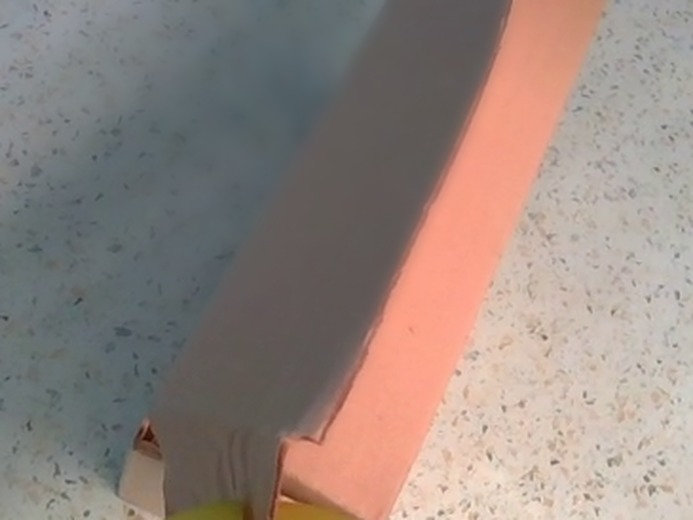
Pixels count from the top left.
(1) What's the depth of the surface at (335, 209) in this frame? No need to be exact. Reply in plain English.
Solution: From the viewpoint of this photo, the surface at (335, 209) is 11 centimeters away.
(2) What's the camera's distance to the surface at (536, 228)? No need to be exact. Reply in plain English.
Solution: Looking through the camera, the surface at (536, 228) is about 27 centimeters away.
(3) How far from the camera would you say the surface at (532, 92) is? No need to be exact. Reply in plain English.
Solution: Measured from the camera, the surface at (532, 92) is 17 centimeters away.
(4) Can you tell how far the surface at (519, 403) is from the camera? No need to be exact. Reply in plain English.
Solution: From the lens, the surface at (519, 403) is about 24 centimeters away.
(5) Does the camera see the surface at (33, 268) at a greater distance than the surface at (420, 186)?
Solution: yes
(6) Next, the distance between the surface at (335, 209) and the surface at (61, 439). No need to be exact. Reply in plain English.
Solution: The surface at (335, 209) and the surface at (61, 439) sit about 13 centimeters from each other.
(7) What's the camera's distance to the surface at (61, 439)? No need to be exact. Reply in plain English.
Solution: The depth of the surface at (61, 439) is 20 centimeters.
